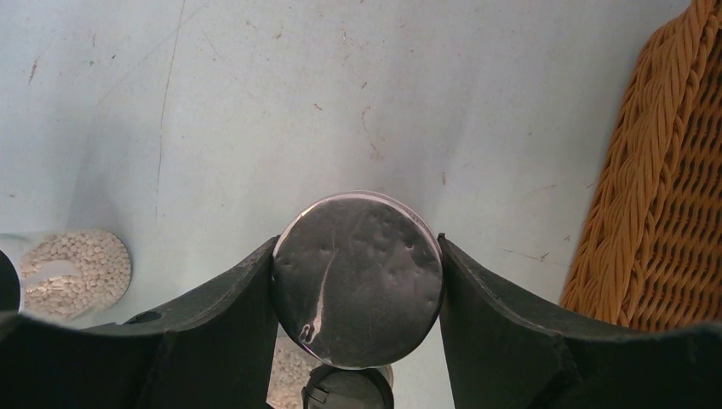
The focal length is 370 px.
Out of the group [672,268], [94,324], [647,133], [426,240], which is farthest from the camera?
[94,324]

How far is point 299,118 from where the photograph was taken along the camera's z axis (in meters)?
0.270

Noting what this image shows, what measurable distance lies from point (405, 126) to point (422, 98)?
2.3cm

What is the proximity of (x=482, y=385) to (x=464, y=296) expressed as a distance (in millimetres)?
24

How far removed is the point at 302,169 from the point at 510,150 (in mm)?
149

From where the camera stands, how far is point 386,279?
0.374 feet

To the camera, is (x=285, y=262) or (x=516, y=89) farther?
(x=516, y=89)

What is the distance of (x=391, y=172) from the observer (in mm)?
264

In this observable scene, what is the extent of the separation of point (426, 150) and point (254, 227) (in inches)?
5.42

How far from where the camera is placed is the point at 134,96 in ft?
0.923

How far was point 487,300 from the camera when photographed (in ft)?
0.288

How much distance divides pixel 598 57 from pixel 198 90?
0.290 metres

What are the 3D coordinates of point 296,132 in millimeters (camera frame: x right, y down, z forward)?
(-49, -53, 271)

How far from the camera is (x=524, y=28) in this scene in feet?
0.845

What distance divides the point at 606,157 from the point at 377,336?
0.222m

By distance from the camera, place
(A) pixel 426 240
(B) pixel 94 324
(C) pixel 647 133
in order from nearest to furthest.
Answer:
(A) pixel 426 240, (C) pixel 647 133, (B) pixel 94 324

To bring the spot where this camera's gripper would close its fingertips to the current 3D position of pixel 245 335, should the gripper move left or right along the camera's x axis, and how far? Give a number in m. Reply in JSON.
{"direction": "left", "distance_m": 0.029}

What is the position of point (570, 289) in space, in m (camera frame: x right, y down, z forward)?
(0.139, 0.057, 0.245)

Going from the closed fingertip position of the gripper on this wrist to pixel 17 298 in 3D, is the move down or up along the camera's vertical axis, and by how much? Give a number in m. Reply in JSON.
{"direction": "down", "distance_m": 0.033}

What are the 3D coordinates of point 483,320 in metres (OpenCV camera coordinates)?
(0.030, 0.029, 0.091)

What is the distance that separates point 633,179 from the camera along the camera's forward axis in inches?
8.00

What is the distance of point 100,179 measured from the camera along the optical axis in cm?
28.3

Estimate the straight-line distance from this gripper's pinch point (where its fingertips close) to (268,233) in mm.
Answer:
140

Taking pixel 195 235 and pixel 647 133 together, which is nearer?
pixel 647 133

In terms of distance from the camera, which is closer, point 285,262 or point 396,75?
point 285,262

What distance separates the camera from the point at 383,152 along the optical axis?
0.265 metres

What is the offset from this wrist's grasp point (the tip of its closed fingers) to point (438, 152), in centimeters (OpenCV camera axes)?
(5.5, -5.4, 11.2)
